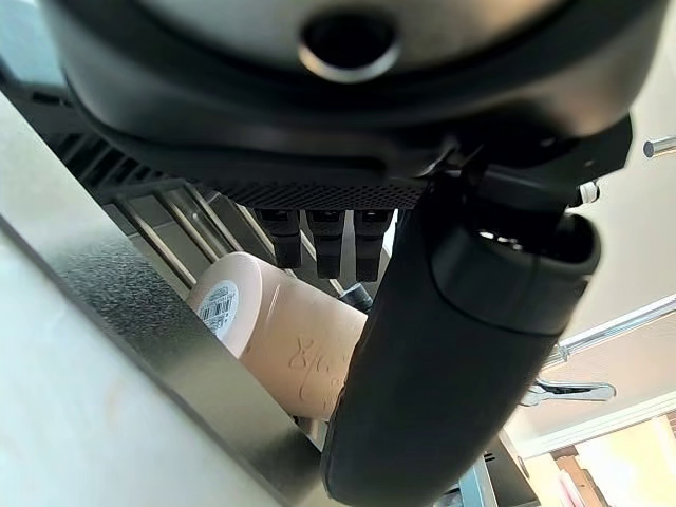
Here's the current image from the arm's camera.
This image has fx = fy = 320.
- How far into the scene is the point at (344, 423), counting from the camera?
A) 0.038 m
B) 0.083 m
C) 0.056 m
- B
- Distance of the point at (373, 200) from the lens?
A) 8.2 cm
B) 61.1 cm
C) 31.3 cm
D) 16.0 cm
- A
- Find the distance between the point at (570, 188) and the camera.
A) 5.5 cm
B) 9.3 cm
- A
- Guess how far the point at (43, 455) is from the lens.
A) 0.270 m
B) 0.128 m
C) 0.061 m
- C
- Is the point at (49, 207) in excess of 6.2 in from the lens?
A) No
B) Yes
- A
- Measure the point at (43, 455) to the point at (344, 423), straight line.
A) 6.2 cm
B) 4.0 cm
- A
